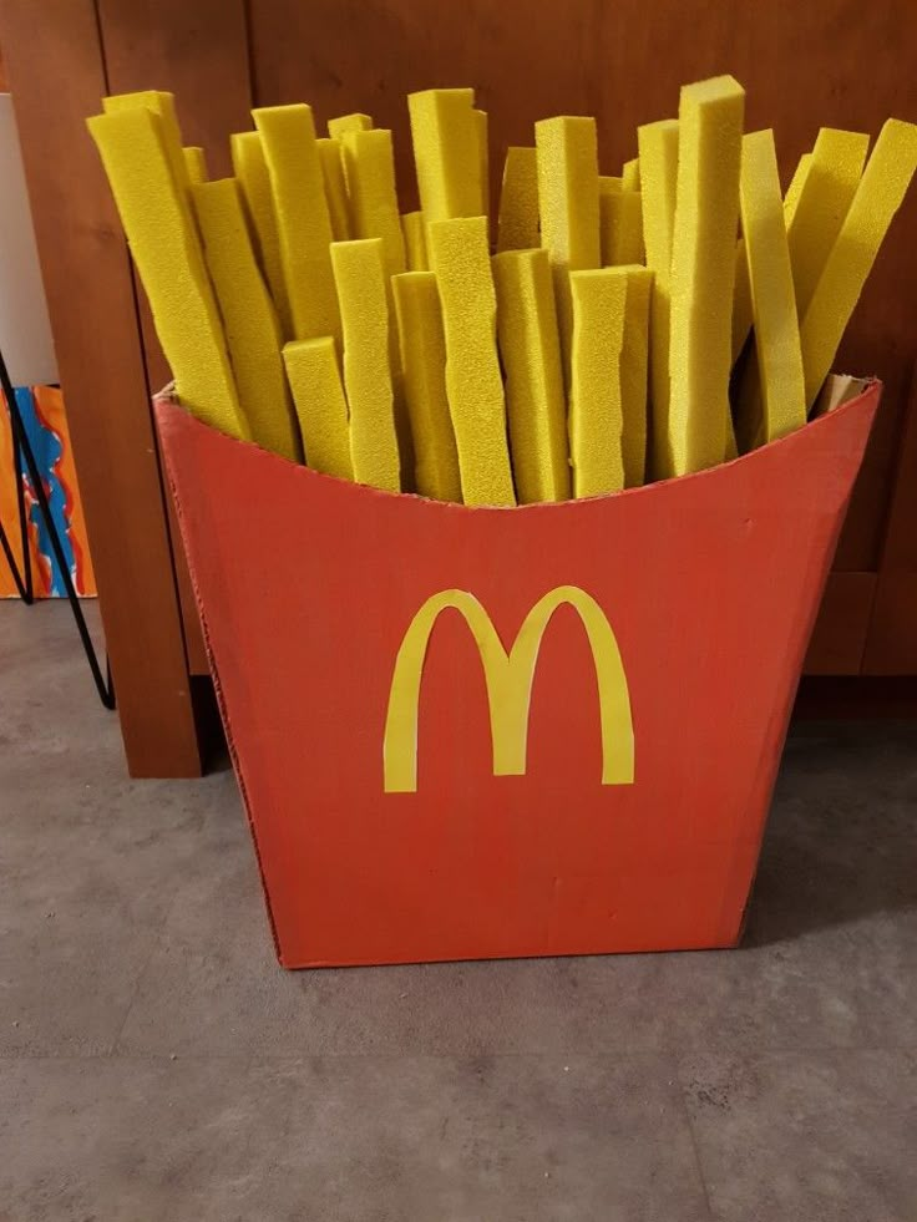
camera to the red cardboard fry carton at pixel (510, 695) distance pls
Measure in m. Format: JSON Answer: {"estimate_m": 1.066}
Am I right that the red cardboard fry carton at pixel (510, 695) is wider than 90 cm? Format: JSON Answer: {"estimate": false}
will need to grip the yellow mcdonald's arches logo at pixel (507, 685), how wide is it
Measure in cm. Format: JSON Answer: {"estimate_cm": 16.9}
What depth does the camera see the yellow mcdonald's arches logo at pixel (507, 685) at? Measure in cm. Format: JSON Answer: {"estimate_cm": 106.3}
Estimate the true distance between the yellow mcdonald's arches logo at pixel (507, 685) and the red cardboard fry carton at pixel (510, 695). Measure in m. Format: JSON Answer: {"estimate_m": 0.008}
